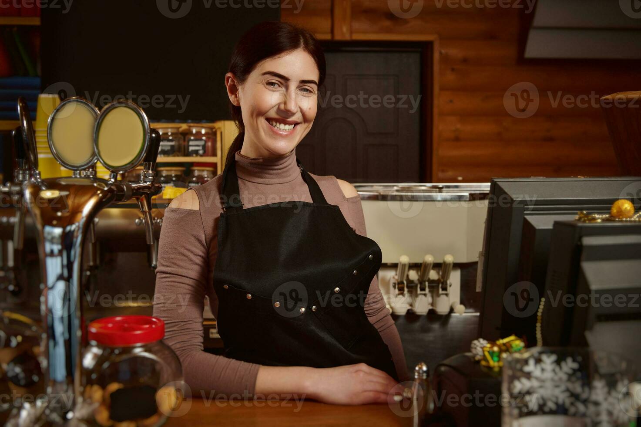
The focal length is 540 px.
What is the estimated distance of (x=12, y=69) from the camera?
3.00 meters

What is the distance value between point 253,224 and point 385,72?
2949 mm

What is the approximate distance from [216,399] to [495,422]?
425 millimetres

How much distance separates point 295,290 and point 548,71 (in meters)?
3.47

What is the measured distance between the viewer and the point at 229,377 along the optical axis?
37.8 inches

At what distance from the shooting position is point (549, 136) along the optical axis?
3926 mm

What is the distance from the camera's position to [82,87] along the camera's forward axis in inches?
106

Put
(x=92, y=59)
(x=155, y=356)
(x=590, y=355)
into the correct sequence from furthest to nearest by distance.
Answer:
1. (x=92, y=59)
2. (x=155, y=356)
3. (x=590, y=355)

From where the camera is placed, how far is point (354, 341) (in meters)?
1.18

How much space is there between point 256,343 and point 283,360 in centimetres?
7

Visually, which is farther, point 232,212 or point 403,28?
point 403,28

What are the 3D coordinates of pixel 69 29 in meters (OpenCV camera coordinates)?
(-1.24, -0.90, 2.68)

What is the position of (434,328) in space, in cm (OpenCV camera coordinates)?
(47, 48, 226)

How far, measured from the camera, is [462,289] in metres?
2.22

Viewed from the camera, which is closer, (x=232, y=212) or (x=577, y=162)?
(x=232, y=212)

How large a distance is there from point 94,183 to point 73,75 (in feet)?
7.95

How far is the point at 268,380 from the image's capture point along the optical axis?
94cm

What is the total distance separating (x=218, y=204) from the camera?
1191mm

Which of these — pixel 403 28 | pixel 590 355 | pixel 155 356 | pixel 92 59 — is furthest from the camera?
pixel 403 28

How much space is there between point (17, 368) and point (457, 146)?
11.7 feet

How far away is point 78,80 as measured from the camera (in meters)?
2.70

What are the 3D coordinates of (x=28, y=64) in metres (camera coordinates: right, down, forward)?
(-1.61, -0.82, 3.00)

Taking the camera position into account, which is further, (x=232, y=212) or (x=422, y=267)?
(x=422, y=267)
